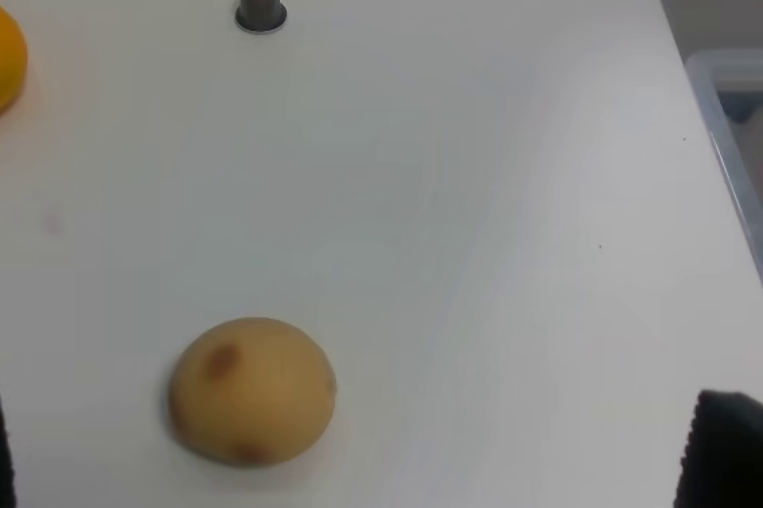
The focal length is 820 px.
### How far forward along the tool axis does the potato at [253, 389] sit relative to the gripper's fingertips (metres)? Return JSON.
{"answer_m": 0.199}

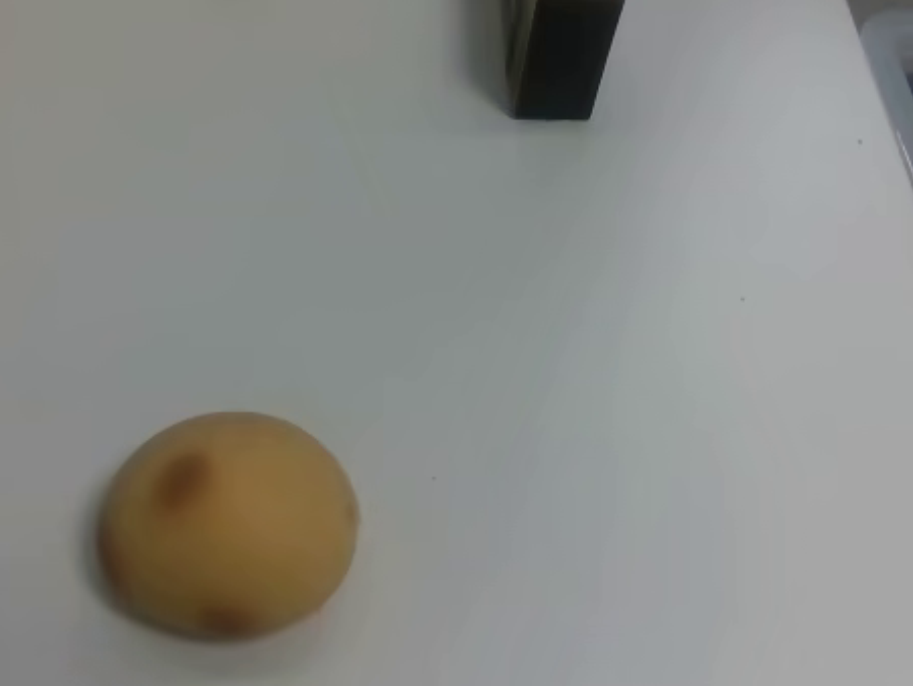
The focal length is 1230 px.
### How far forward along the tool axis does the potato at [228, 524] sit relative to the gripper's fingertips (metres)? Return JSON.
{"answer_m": 0.195}

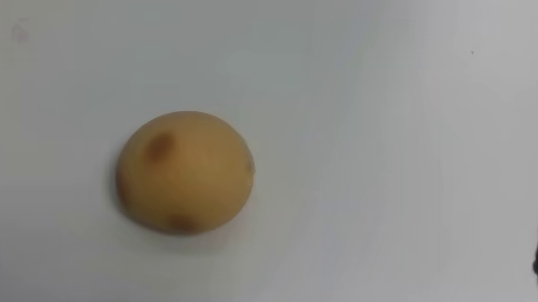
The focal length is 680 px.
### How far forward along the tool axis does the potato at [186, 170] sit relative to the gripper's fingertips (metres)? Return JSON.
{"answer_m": 0.199}

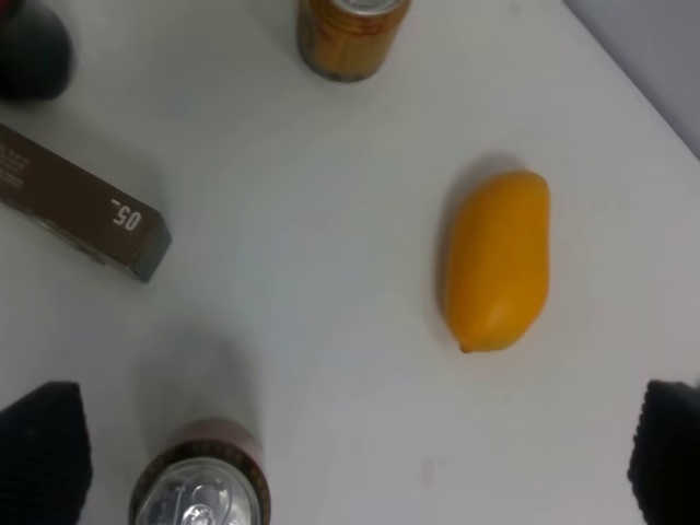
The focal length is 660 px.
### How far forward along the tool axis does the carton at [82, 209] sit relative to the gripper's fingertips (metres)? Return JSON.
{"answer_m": 0.240}

